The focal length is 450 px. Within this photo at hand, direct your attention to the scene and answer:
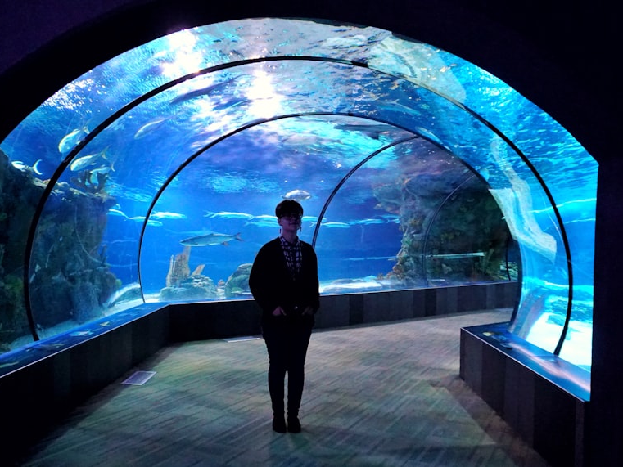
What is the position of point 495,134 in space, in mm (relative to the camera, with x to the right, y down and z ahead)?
(2345, -1268, 5935)

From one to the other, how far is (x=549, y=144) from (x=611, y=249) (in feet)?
8.41

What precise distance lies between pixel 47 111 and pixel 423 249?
43.0ft

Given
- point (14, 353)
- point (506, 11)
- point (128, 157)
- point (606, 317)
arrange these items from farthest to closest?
point (128, 157)
point (14, 353)
point (606, 317)
point (506, 11)

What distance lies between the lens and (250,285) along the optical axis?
4.03m

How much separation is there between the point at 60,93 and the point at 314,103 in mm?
4303

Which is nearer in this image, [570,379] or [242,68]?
[570,379]

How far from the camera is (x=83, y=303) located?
838 cm

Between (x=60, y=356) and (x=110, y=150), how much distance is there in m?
3.94

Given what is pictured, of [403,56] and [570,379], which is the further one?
[403,56]

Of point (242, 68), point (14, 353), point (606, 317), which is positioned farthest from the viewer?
point (242, 68)

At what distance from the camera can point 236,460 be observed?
11.6 ft

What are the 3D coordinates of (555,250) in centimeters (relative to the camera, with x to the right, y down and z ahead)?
(308, 22, 593)

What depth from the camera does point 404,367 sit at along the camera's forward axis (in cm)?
683

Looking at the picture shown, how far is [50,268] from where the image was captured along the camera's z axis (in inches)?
282

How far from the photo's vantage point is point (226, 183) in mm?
21402

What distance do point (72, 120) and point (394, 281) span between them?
16.9 meters

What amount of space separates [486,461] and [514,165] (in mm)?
3918

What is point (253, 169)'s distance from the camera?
60.7 ft

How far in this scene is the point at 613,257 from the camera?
2915mm

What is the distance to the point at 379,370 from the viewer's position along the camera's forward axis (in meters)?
6.64

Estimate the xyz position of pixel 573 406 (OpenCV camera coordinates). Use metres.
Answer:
(1.89, 1.26, 3.39)

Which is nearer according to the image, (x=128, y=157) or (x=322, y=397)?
(x=322, y=397)
